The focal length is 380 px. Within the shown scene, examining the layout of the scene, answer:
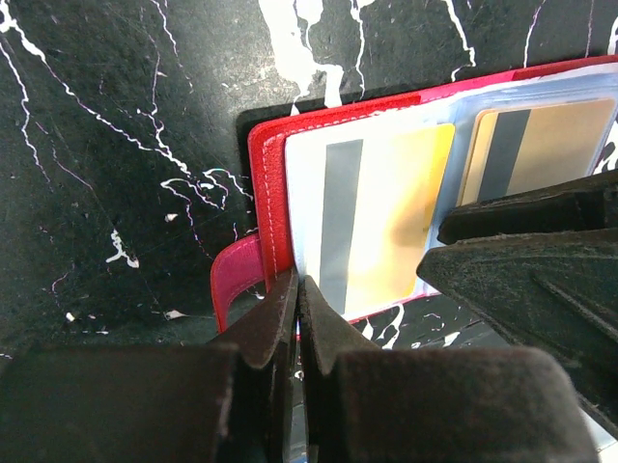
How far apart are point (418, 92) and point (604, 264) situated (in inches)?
2.92

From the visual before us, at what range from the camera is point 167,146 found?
0.109 meters

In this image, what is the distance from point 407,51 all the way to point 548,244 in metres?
0.072

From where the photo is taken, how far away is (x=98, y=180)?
107 millimetres

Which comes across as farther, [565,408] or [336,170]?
[336,170]

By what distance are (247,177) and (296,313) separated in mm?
48

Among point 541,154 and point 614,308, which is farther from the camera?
point 541,154

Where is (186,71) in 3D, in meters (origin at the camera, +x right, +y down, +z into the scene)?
(-0.031, -0.043, 0.100)

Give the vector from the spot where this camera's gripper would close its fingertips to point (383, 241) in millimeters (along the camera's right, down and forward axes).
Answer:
(34, -16, 3)

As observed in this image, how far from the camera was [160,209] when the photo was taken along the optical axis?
11.8 centimetres

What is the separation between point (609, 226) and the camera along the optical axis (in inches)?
4.89

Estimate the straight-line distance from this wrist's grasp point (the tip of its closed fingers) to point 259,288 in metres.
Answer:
0.015

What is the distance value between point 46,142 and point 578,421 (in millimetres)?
118

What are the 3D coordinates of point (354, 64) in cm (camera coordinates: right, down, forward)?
(1.6, -5.2, 11.5)

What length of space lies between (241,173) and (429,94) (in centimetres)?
6.8

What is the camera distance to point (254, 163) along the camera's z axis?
0.115m

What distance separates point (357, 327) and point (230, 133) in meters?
0.118

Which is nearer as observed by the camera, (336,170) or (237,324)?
(237,324)

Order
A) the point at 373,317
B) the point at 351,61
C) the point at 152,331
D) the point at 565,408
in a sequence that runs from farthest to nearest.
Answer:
the point at 373,317 > the point at 152,331 > the point at 351,61 > the point at 565,408

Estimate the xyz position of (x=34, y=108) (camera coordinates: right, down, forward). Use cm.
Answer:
(-6.6, -3.1, 9.2)

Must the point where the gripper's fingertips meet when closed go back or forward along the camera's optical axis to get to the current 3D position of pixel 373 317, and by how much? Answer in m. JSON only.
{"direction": "forward", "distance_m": 0.040}

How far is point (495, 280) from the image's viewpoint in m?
0.118

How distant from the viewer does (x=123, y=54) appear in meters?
0.093

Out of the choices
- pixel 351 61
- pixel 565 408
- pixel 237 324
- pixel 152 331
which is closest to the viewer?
pixel 565 408

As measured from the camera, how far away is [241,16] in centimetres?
9.7

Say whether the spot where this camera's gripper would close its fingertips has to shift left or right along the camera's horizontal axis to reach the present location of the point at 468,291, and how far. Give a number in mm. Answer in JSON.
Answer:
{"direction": "right", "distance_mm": 57}

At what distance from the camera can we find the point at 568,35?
13.7 cm
